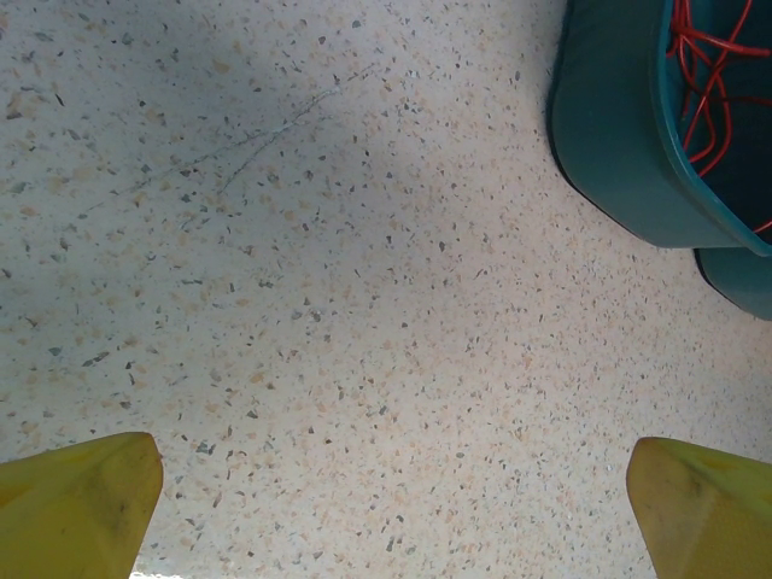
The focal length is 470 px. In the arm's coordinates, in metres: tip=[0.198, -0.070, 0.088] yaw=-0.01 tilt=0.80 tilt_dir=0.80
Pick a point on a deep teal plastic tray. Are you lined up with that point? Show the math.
Deep teal plastic tray: pixel (618, 89)
Going straight down, the gripper lands at: (257, 403)
Gap right in the image ≈ 0.142 m
Gap up in the image ≈ 0.130 m
Image right, in the arm's axes = (cos(yaw), sin(yaw)) = (cos(-0.01), sin(-0.01)) = (1.000, -0.010)
Image up, in the arm's axes = (-sin(yaw), cos(yaw)) = (0.010, 1.000)
Move = gap right * image right + gap up * image up = 0.142 * (1.000, -0.010) + 0.130 * (0.010, 1.000) = (0.143, 0.129) m
Goal = tip + move = (0.198, -0.070) + (0.143, 0.129) = (0.341, 0.059) m
Length of the move = sqrt(0.143^2 + 0.129^2) = 0.193 m
Lined up (within 0.02 m)? 0.193 >= 0.02, so no
